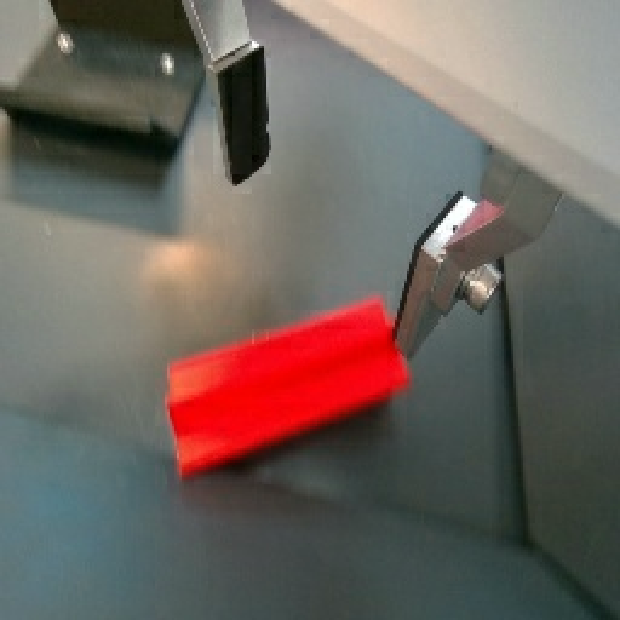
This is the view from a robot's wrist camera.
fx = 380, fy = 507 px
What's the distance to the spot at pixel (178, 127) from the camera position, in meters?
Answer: 0.246m
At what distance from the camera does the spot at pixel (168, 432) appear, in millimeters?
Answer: 175mm
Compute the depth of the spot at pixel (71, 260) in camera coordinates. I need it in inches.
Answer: 8.2in
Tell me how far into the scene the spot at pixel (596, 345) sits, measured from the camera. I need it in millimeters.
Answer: 162mm
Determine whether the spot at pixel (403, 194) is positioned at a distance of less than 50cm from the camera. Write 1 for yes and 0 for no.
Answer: 1
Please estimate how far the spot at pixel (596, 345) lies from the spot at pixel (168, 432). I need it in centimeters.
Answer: 19.3cm
